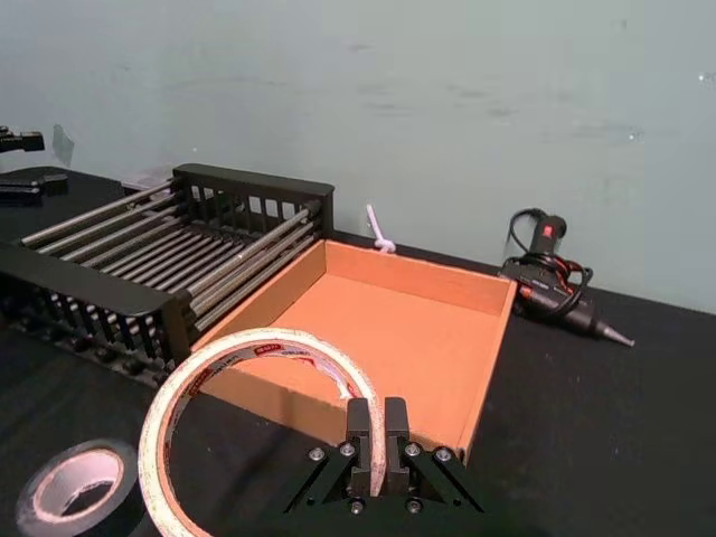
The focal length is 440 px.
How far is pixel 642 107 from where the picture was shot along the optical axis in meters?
0.38

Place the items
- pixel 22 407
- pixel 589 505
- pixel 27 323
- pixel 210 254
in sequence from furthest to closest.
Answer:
pixel 210 254
pixel 27 323
pixel 22 407
pixel 589 505

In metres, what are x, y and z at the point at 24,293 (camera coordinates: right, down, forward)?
(-0.289, 0.016, 0.374)

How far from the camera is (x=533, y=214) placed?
46.3 cm

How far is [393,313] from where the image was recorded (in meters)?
0.42

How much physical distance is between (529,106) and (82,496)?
46.5 centimetres

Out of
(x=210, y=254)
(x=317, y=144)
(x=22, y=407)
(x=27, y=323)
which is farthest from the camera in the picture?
(x=317, y=144)

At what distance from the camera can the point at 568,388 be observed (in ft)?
1.10

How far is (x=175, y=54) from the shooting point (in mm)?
595

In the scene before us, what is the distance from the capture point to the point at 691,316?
0.41 m

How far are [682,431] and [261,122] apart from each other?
0.54 metres

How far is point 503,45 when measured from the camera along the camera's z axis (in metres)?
0.41

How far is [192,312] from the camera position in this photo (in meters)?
0.31

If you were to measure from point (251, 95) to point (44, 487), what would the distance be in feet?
1.56

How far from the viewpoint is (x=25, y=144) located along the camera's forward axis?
436mm

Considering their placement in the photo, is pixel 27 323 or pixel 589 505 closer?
pixel 589 505

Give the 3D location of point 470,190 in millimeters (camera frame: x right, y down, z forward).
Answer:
(120, -92, 482)

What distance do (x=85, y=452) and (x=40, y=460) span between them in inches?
2.04

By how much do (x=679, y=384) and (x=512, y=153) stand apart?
0.823ft

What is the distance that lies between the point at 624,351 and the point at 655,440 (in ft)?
0.31

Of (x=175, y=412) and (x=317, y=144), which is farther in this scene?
(x=317, y=144)

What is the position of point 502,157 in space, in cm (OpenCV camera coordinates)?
(14.6, -12.1, 45.0)

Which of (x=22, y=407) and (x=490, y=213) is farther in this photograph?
(x=490, y=213)
